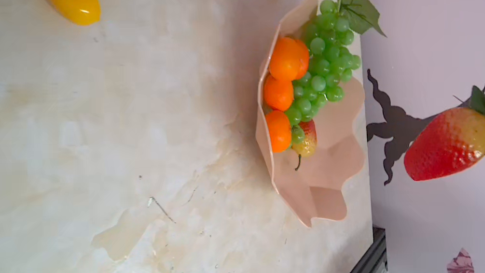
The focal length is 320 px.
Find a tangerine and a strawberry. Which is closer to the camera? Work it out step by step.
Tangerine: at (279, 122), depth ≈ 35.1 cm
Strawberry: at (449, 147), depth ≈ 20.7 cm
Depths: 20.7 < 35.1
Answer: strawberry
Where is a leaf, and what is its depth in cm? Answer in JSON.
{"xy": [356, 4], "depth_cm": 37.9}
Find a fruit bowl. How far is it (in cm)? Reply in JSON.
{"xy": [308, 187], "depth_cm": 42.0}
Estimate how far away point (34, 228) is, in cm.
19.1
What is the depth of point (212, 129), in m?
0.317
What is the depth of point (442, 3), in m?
0.670
